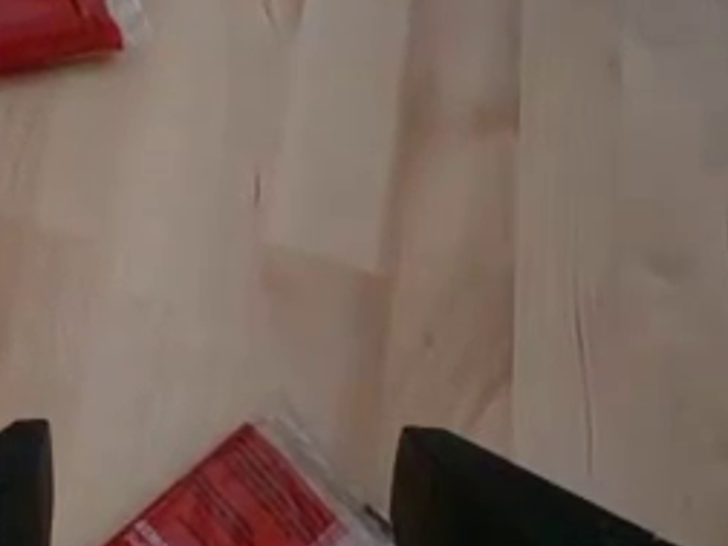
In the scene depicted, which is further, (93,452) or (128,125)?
(128,125)

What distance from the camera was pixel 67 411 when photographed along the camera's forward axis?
259 millimetres

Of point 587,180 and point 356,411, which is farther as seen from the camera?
point 587,180

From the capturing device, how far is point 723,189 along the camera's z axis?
0.419 m

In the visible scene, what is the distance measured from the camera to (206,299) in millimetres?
294

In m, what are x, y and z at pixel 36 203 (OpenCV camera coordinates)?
(-0.102, -0.022, 0.280)

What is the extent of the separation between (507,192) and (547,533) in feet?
0.961

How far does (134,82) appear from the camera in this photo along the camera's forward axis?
315 millimetres

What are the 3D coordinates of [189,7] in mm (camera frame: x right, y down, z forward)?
(-64, -97, 339)

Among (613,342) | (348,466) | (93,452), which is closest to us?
(93,452)

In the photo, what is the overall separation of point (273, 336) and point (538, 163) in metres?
0.138

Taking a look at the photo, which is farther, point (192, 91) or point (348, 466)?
point (192, 91)

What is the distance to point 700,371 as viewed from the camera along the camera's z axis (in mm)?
373

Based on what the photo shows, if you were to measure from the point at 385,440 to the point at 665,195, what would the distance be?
0.556 feet

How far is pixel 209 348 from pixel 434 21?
0.576 feet

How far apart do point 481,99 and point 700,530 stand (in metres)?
0.172

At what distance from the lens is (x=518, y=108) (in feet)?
1.274

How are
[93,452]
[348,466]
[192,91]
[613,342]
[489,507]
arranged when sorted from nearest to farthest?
[489,507] < [93,452] < [348,466] < [192,91] < [613,342]

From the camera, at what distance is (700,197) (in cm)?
41.0

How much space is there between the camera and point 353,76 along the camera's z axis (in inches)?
14.11

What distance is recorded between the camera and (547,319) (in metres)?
0.352

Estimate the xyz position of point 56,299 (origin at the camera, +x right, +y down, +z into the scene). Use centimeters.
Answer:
(-9.2, 0.8, 27.1)

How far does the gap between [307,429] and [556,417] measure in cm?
9.2
